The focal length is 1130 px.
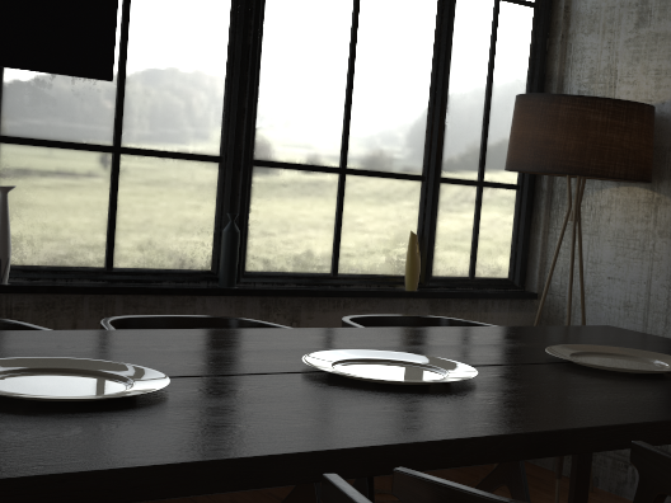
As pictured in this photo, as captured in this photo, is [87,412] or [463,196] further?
[463,196]

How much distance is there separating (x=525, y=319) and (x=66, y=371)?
12.6 feet

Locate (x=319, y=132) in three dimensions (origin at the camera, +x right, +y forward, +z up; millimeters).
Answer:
(-76, 5688, 594)

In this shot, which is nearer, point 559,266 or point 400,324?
point 400,324

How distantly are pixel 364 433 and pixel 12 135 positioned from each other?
2.89m

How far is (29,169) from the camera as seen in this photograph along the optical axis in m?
4.96

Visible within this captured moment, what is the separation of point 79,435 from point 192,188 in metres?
3.07

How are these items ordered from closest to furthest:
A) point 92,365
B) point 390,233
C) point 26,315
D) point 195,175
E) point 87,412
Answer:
point 87,412
point 92,365
point 26,315
point 195,175
point 390,233

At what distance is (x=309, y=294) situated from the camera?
5573 millimetres

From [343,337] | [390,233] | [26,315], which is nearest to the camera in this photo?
[343,337]

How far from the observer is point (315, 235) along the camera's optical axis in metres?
5.74

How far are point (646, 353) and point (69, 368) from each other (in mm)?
2116

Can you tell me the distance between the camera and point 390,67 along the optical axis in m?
5.87

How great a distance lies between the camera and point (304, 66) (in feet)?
18.4

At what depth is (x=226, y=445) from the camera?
2.36 metres

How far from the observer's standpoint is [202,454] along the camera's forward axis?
89.5 inches

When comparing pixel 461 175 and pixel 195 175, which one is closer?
pixel 195 175

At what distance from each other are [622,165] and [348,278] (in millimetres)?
1515

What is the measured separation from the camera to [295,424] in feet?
8.50

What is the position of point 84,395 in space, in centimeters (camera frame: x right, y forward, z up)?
(-59, 274, -34)

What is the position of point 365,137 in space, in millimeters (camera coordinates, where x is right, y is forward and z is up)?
(156, 5832, 586)

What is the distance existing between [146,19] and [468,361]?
2.39 metres

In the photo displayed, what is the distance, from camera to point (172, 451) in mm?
2279
